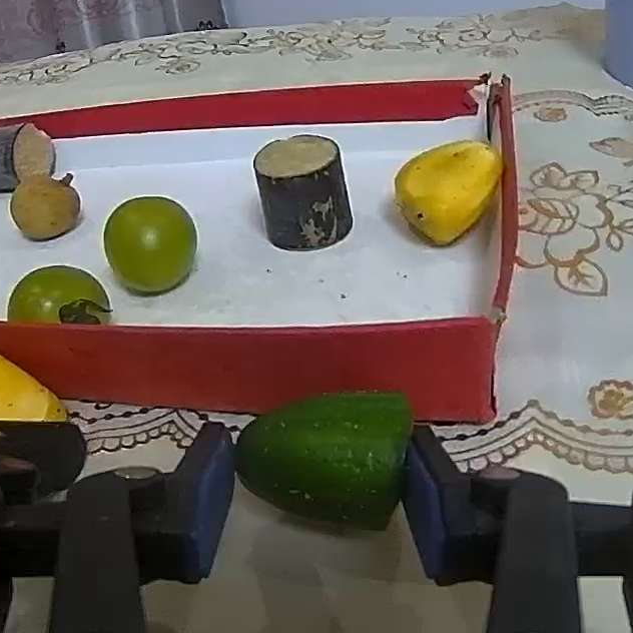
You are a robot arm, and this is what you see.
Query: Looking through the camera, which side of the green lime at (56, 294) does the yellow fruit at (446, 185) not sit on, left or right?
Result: Left
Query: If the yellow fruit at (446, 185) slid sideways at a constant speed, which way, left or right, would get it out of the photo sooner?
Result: Right
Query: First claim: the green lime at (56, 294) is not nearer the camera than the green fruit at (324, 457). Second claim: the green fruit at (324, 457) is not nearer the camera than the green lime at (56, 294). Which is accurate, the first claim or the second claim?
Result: The first claim
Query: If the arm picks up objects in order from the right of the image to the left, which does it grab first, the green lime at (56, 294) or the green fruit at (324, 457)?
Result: The green fruit
